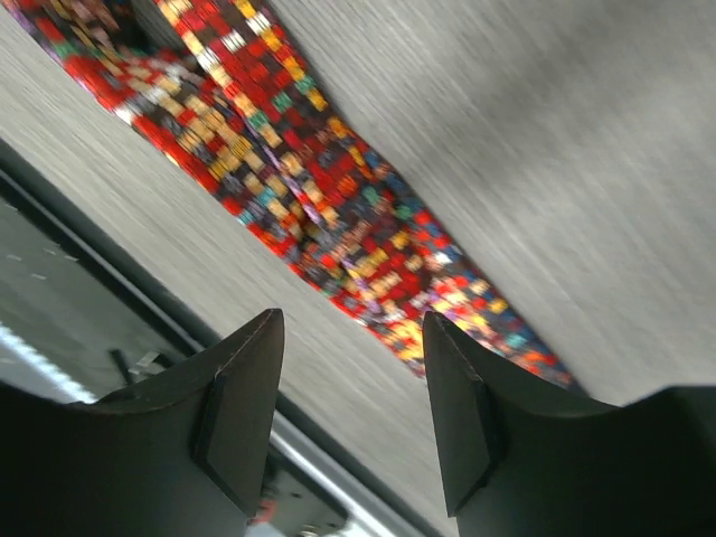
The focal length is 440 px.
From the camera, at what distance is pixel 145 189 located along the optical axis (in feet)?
0.786

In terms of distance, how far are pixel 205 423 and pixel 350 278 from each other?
0.473 ft

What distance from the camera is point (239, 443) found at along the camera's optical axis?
0.315ft

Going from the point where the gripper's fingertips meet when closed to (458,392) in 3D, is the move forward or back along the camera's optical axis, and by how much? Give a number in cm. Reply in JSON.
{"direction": "back", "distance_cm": 5.2}

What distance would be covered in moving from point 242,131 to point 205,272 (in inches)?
4.30

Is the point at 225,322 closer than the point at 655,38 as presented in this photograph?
No

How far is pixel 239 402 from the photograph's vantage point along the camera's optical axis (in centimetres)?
9.5

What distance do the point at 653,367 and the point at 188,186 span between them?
0.846ft

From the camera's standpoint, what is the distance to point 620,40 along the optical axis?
0.158 meters

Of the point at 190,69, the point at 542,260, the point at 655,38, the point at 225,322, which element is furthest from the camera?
the point at 225,322

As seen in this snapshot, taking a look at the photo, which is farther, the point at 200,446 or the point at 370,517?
the point at 370,517

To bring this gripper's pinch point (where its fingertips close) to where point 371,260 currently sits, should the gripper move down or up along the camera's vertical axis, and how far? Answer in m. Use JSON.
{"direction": "up", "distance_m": 0.022}

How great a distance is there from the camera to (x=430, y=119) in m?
0.187

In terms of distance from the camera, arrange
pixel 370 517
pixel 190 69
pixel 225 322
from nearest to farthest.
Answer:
1. pixel 190 69
2. pixel 225 322
3. pixel 370 517

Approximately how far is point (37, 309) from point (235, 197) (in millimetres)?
229

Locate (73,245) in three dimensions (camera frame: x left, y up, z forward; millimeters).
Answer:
(184, 14, 279)

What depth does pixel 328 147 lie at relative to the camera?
0.624 ft

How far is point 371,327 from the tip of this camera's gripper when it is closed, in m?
0.090

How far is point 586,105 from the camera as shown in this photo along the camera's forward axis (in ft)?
0.560

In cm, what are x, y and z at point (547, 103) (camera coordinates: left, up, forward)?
(-7.5, 6.6, 17.4)

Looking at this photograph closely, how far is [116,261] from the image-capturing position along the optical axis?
0.277 meters

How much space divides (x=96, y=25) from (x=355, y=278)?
0.149 meters

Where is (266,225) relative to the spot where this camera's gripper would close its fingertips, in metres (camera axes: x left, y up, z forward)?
(0.037, 0.036, 0.039)

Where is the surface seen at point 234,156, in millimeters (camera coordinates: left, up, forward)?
(50, 45, 175)

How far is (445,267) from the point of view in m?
0.216

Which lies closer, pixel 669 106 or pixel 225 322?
pixel 669 106

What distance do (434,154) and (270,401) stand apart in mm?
126
